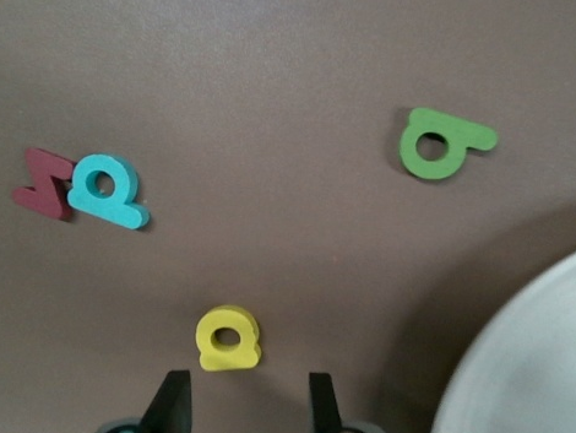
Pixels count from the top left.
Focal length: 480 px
How far ahead of your fingertips is the teal letter seen at column 109, row 191, counting only the way the gripper faces?
=> ~0.04 metres.
The yellow rounded letter seen at column 228, row 337: still ahead of the fingertips after they advance 0.063 metres in the direction they face? Write 1 for yes and 0 for no.
=> 0
how much do we translate the arm in the plane perpendicular to the gripper's axis to target the yellow rounded letter seen at column 228, row 337
=> Left: 0.01 metres and up: 0.01 metres.
how far is the teal letter seen at column 109, row 191 off the gripper line vertically in the hand cam
=> Up: 0.07 metres.
